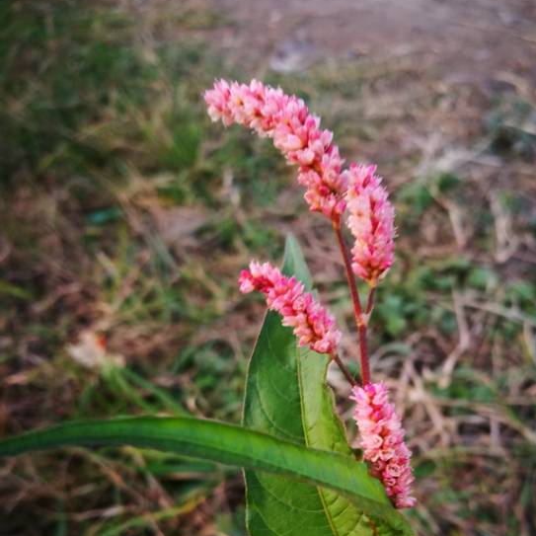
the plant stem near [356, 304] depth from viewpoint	20.4cm
